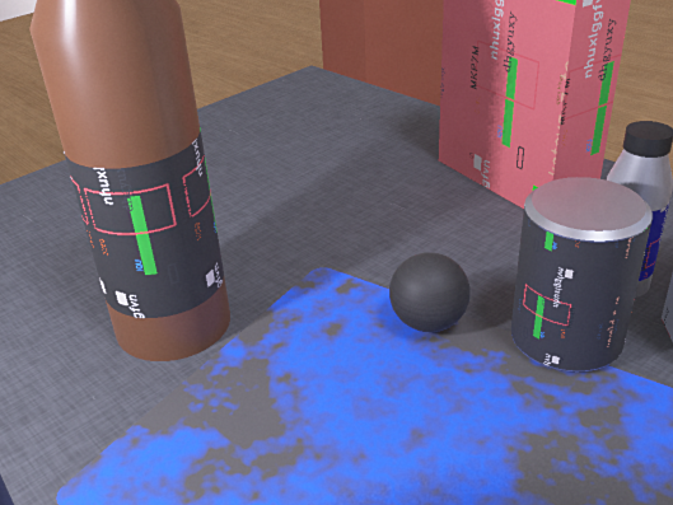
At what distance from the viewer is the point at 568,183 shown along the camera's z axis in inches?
19.24

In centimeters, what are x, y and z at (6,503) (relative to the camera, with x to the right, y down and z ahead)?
(-13.1, 10.0, 28.9)

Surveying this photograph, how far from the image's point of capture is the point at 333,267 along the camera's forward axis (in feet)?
2.02

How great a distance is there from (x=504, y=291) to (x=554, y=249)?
0.13 meters

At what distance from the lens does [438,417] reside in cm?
47.3

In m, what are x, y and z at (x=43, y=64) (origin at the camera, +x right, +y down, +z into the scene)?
(-0.168, -0.108, 0.421)

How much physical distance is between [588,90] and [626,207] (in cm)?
17.8

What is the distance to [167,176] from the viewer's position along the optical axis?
0.46 m

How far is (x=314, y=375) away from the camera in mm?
509

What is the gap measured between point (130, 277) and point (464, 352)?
0.23 m

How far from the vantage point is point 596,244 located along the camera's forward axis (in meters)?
0.44

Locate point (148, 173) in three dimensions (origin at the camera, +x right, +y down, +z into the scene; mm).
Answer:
(-114, -48, 448)

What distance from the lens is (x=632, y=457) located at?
17.38 inches

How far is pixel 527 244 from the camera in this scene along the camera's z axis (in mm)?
475

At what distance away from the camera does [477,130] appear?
69.4 cm
